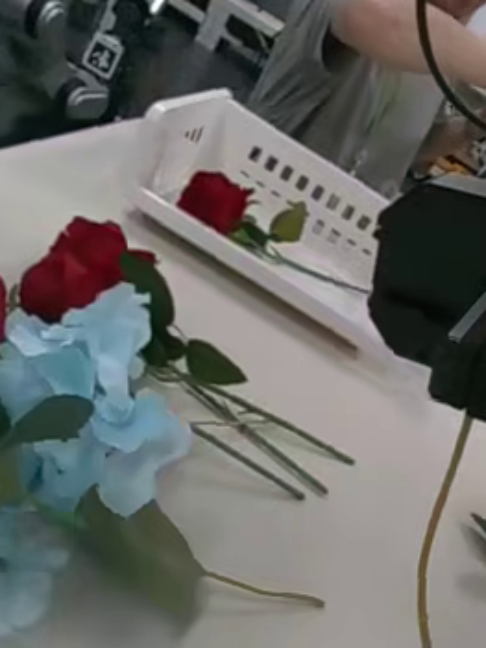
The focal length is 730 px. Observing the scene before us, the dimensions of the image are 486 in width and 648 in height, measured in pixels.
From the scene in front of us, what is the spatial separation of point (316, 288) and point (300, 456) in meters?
0.336

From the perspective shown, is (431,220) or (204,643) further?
(204,643)

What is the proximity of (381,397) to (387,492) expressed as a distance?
0.159 m

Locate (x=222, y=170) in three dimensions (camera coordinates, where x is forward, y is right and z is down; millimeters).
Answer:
(1037, -26, -210)

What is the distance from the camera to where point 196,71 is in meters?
4.628

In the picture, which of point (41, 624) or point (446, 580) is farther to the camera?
point (446, 580)

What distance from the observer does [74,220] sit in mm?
615

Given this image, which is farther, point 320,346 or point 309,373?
point 320,346

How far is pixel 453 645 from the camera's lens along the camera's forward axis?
0.501 metres

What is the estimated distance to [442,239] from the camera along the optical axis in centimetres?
24.2

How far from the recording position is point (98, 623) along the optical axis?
0.389 meters

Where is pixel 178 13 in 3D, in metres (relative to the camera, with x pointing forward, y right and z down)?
(5.748, -0.472, -2.318)

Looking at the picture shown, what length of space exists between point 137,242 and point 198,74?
4.028m

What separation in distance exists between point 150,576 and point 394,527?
244 millimetres

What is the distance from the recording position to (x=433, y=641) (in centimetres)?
49.6

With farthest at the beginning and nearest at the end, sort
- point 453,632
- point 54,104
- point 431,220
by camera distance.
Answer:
point 54,104 > point 453,632 > point 431,220

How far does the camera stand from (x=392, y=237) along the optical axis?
254 mm

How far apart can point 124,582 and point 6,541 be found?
7.2 centimetres

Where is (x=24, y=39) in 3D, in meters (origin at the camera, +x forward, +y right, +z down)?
(2.209, -0.617, -0.806)

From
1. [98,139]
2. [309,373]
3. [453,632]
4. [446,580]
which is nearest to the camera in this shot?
[453,632]

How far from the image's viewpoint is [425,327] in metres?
0.255

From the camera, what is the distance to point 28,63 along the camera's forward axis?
2.340 meters

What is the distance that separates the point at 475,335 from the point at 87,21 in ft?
7.603
